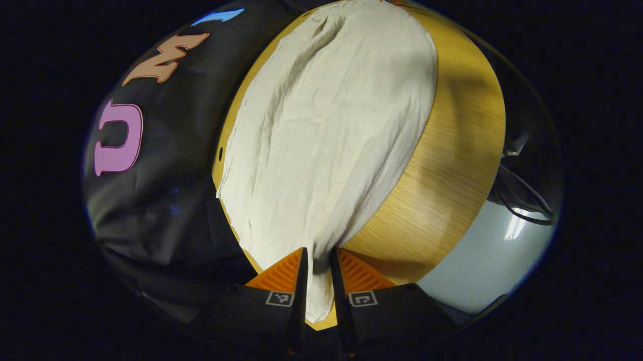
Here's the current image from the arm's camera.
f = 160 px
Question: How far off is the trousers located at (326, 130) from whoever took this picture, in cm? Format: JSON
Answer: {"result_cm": 14.5}

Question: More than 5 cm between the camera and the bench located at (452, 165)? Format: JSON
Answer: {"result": true}

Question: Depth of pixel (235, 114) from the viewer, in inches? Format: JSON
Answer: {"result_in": 15.7}

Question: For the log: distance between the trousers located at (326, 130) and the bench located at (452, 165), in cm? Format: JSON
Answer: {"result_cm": 11.3}

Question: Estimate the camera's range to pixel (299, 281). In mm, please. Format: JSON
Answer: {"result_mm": 86}

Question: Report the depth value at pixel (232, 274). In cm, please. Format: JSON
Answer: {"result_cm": 51.6}

